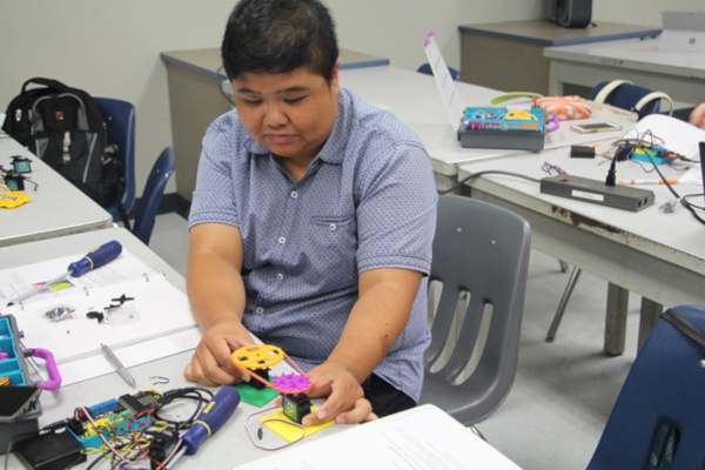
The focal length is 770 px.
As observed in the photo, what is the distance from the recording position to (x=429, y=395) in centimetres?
158

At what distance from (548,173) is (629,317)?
1069mm

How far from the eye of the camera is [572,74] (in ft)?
13.1

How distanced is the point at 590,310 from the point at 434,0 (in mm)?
2543

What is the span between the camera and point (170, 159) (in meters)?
2.34

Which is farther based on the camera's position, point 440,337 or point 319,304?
point 440,337

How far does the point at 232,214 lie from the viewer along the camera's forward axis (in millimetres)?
1379

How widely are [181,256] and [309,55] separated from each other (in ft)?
8.12

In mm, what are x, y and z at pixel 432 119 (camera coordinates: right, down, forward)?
(275, -395, 2615)

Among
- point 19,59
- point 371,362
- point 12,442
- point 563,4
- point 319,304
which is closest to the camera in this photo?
point 12,442

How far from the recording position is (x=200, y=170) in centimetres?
144

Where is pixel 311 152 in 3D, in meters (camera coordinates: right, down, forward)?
(-0.07, -0.15, 1.35)

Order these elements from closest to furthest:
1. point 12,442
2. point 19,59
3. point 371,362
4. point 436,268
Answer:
point 12,442 → point 371,362 → point 436,268 → point 19,59

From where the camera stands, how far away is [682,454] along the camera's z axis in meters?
1.08

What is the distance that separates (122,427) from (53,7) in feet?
10.3

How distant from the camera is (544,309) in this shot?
9.65 feet

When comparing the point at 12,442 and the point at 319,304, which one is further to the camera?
the point at 319,304

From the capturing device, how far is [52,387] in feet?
3.37

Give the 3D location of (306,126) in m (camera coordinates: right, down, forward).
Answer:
(-0.07, -0.17, 1.22)

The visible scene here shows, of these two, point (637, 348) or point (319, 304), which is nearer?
point (319, 304)

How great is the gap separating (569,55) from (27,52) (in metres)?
2.67

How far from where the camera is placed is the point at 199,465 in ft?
2.93

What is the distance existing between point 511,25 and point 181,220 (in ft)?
7.96
